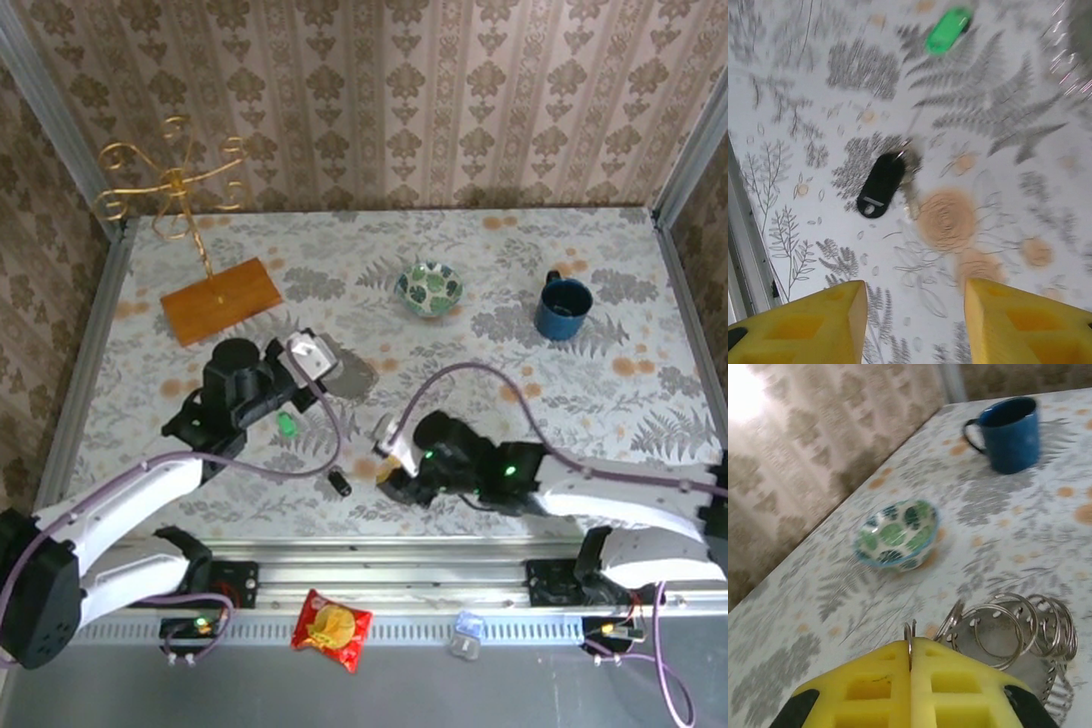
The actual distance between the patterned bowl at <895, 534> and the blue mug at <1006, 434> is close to eight inches.
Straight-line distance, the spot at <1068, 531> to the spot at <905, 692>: fourteen inches.
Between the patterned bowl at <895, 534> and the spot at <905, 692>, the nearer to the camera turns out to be the spot at <905, 692>.
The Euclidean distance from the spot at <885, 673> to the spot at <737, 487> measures twenty inches.
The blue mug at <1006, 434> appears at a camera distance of seventeen inches.
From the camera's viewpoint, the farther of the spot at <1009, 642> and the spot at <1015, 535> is the spot at <1015, 535>.
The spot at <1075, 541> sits thirteen inches from the camera.
